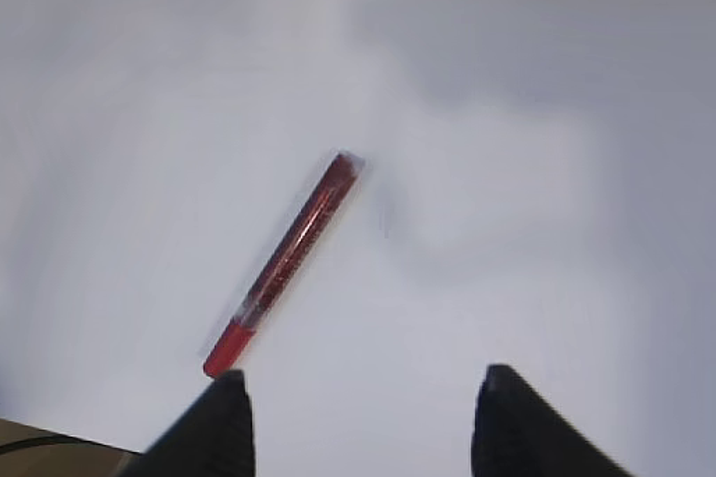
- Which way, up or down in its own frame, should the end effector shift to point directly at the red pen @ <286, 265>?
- Down
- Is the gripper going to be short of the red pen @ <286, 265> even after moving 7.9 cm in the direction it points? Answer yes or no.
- Yes
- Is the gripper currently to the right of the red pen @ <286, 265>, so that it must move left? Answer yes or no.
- Yes
